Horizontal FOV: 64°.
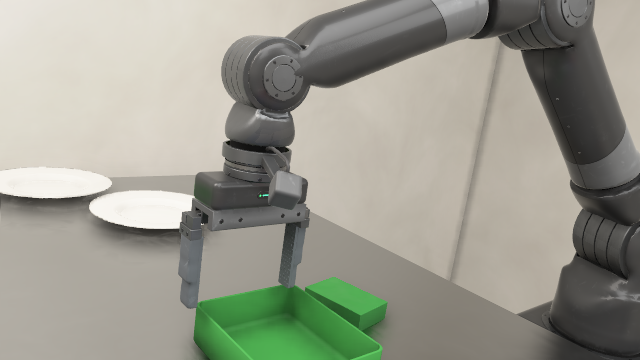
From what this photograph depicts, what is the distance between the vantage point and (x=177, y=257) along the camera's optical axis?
0.754 meters

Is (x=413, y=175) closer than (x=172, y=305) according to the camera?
No

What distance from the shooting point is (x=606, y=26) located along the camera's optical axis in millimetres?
1918

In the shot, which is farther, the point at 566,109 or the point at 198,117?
the point at 198,117

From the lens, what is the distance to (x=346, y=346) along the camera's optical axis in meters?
0.543

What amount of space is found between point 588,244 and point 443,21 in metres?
0.508

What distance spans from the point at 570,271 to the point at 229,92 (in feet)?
2.254

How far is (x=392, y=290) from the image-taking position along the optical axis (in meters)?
0.747

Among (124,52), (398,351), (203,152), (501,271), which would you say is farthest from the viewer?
(501,271)

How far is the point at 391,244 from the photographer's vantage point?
214.6 cm

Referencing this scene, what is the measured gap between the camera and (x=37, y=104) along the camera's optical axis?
46.60 inches

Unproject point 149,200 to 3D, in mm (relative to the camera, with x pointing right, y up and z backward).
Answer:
(-323, -39, -964)

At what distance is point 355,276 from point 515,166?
166.1 cm

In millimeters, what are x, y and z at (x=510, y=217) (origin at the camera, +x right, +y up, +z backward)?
(840, -165, -2247)

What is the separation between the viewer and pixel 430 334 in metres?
0.634

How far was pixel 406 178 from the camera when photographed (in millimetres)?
2095

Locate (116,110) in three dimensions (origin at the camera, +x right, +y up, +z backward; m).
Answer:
(-0.519, 0.177, -1.299)

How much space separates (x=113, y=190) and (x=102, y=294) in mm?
459

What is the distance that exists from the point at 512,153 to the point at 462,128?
24.2cm

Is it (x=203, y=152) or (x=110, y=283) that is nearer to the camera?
(x=110, y=283)

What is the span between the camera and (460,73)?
213.7 centimetres

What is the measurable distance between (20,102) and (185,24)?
1.461 feet

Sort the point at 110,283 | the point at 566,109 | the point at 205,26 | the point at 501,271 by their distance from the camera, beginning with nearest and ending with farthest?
1. the point at 110,283
2. the point at 566,109
3. the point at 205,26
4. the point at 501,271
